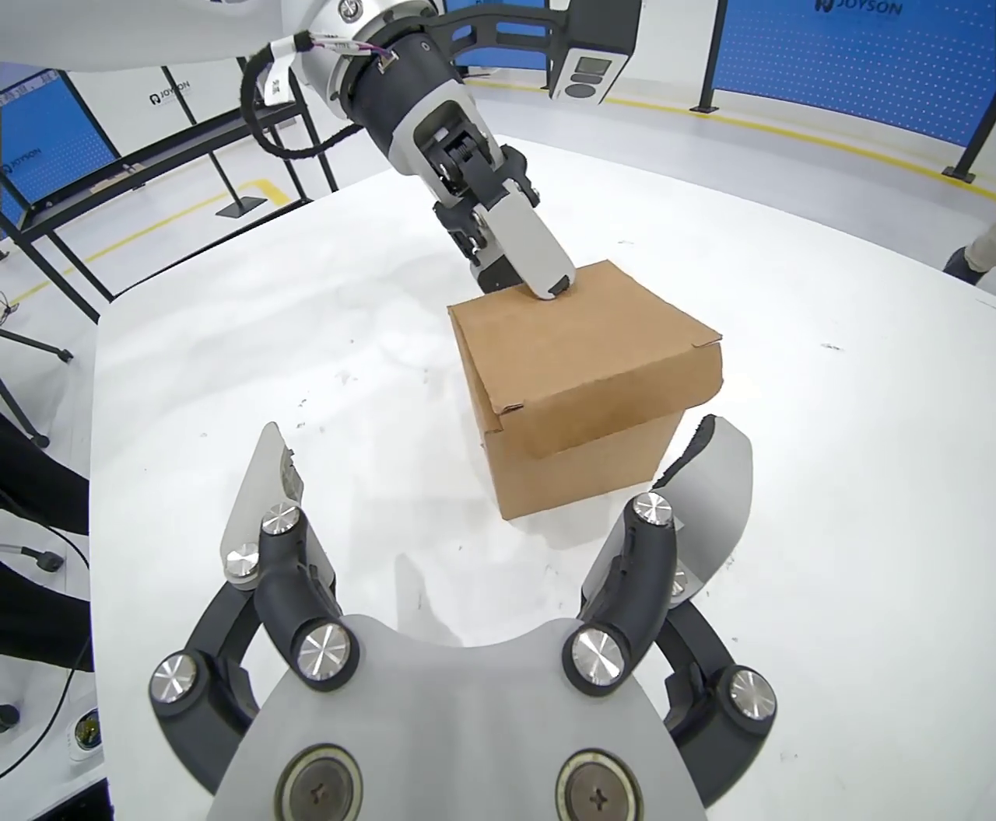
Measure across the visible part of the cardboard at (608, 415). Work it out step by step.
Real size ≈ 10.1 cm
Opposite edges: (572, 287), (628, 486)
Size in the image = √((628 - 572)² + (486 - 287)²) = 207 px
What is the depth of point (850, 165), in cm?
157.1
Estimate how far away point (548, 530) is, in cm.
18.3
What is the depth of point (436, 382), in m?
0.260
